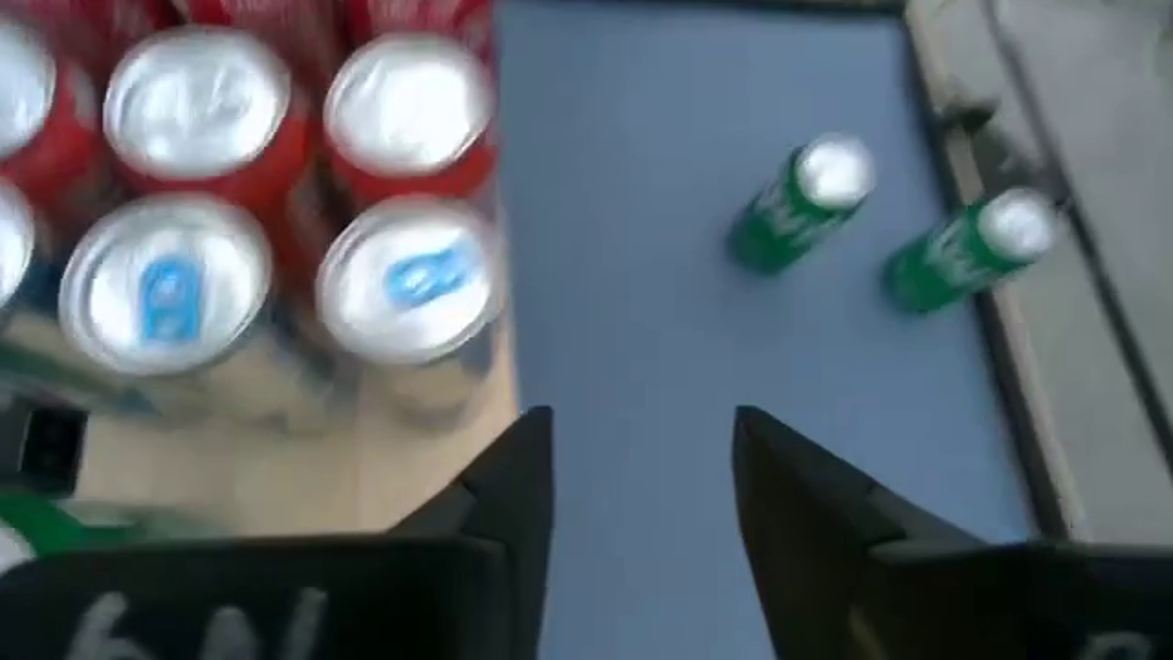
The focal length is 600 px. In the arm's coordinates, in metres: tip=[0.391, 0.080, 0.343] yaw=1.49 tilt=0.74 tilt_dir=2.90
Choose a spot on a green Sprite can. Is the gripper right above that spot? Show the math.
Green Sprite can: pixel (816, 193)
Going straight down, the gripper lands at: (536, 531)
Offset right in the picture ≈ 0.181 m
Offset up in the picture ≈ 0.222 m
Picture right, in the arm's axes = (cos(yaw), sin(yaw)) = (cos(1.49), sin(1.49)) = (0.081, 0.997)
Picture up, in the arm's axes = (-sin(yaw), cos(yaw)) = (-0.997, 0.081)
Move = offset right × picture right + offset up × picture up = 0.181 × (0.081, 0.997) + 0.222 × (-0.997, 0.081) = (-0.207, 0.198) m
Goal = tip + move = (0.391, 0.080) + (-0.207, 0.198) = (0.184, 0.278) m
Length of the move = √((-0.207)² + 0.198²) = 0.286 m
Lined up (within 0.02 m)? 0.286 ≥ 0.02, so no
